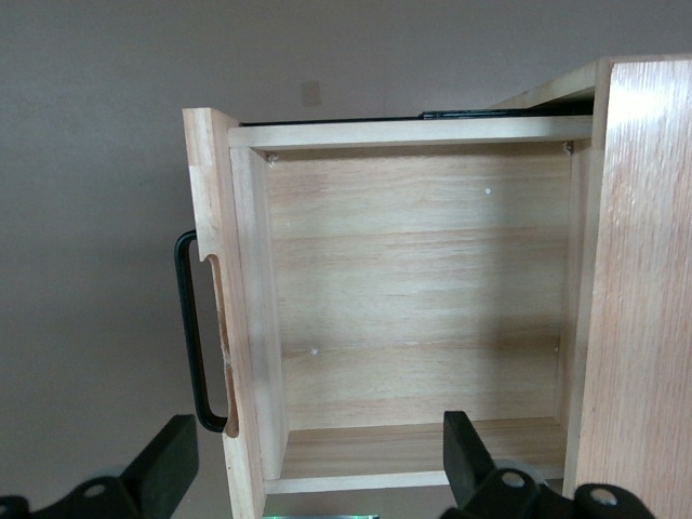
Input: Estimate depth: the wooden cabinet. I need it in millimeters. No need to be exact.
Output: 375
